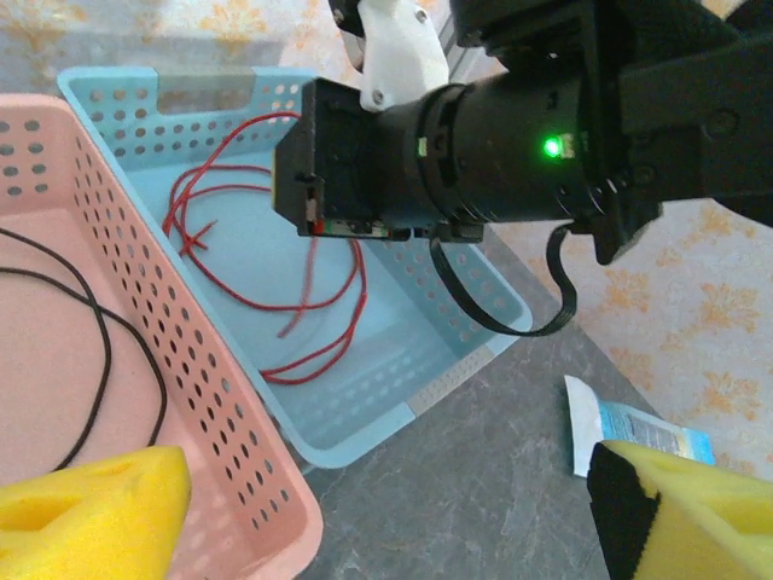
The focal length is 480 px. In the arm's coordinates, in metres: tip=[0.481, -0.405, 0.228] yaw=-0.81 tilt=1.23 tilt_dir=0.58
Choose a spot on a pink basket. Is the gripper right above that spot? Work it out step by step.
Pink basket: pixel (254, 525)
Going straight down, the gripper lands: below the picture
Offset right in the picture ≈ 0.011 m
Offset up in the picture ≈ 0.038 m
Picture right, in the arm's axes = (cos(yaw), sin(yaw)) = (cos(-0.81), sin(-0.81)) = (0.689, -0.724)
Picture up, in the arm's axes = (-sin(yaw), cos(yaw)) = (0.724, 0.689)
Move = offset right × picture right + offset up × picture up = 0.011 × (0.689, -0.724) + 0.038 × (0.724, 0.689) = (0.035, 0.018) m
Goal = tip + move = (0.481, -0.405) + (0.035, 0.018) = (0.516, -0.387) m
Length of the move = √(0.035² + 0.018²) = 0.039 m
Lined up (within 0.02 m)? 0.039 ≥ 0.02, so no
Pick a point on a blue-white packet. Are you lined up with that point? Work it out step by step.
Blue-white packet: pixel (599, 419)
Going straight down, the gripper lands: below the picture
Offset right in the picture ≈ 0.289 m
Offset up in the picture ≈ 0.154 m
Picture right, in the arm's axes = (cos(yaw), sin(yaw)) = (cos(-0.81), sin(-0.81)) = (0.689, -0.724)
Picture up, in the arm's axes = (-sin(yaw), cos(yaw)) = (0.724, 0.689)
Move = offset right × picture right + offset up × picture up = 0.289 × (0.689, -0.724) + 0.154 × (0.724, 0.689) = (0.311, -0.103) m
Goal = tip + move = (0.481, -0.405) + (0.311, -0.103) = (0.792, -0.508) m
Length of the move = √(0.311² + (-0.103)²) = 0.328 m
Lined up (within 0.02 m)? 0.328 ≥ 0.02, so no
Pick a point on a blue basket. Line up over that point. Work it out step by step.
Blue basket: pixel (157, 121)
Going straight down, the gripper lands: below the picture
Offset right in the picture ≈ -0.118 m
Offset up in the picture ≈ 0.296 m
Picture right, in the arm's axes = (cos(yaw), sin(yaw)) = (cos(-0.81), sin(-0.81)) = (0.689, -0.724)
Picture up, in the arm's axes = (-sin(yaw), cos(yaw)) = (0.724, 0.689)
Move = offset right × picture right + offset up × picture up = -0.118 × (0.689, -0.724) + 0.296 × (0.724, 0.689) = (0.133, 0.289) m
Goal = tip + move = (0.481, -0.405) + (0.133, 0.289) = (0.614, -0.116) m
Length of the move = √(0.133² + 0.289²) = 0.318 m
Lined up before the move (within 0.02 m)? 0.318 ≥ 0.02, so no
